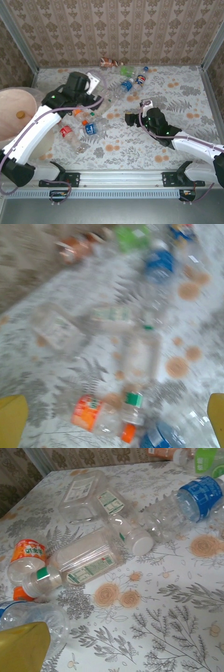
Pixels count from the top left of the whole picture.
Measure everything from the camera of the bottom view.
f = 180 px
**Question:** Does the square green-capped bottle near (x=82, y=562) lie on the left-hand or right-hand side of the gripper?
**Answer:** I'd say left.

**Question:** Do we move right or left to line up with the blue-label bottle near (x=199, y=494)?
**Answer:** Right.

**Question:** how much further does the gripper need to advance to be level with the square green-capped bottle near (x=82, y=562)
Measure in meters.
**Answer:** Estimated 0.178 meters.

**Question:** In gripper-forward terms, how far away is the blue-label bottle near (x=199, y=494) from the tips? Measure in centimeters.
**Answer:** 21.9 centimeters from the fingertips.

